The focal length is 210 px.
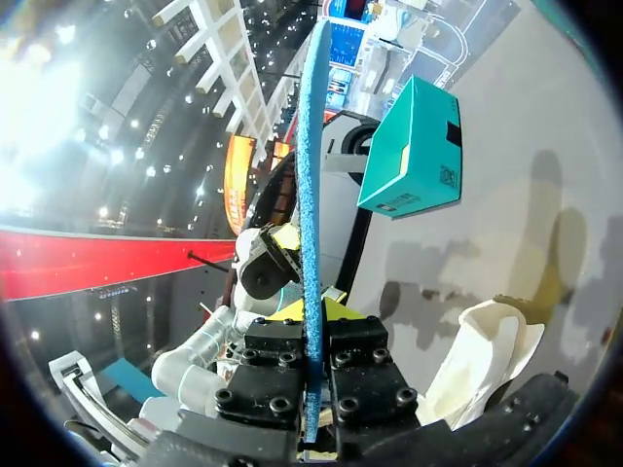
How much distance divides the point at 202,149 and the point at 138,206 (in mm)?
2699

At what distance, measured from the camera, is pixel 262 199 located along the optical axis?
2.648 m

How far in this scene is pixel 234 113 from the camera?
612.4cm

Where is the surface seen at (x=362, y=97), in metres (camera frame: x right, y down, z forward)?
(1.489, -4.057, 5.628)

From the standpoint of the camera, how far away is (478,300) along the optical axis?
0.232m

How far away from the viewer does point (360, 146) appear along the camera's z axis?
282.9cm

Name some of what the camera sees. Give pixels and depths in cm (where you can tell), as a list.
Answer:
- shoe (482, 360)
- insole (312, 194): 7.6 cm

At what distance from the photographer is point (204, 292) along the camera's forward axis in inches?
243.74

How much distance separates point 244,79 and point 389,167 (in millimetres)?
7269

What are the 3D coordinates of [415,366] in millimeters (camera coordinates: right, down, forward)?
(201, 288, 310)

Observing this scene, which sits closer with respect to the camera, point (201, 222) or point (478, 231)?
point (478, 231)

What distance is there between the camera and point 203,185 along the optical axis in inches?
234.78

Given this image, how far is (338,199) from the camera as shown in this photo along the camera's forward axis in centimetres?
272.7

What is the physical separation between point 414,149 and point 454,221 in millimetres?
168

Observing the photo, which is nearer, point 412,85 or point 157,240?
point 412,85

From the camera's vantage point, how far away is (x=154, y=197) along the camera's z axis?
4.301 metres

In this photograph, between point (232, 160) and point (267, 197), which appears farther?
point (232, 160)

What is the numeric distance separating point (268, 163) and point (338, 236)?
5075 millimetres
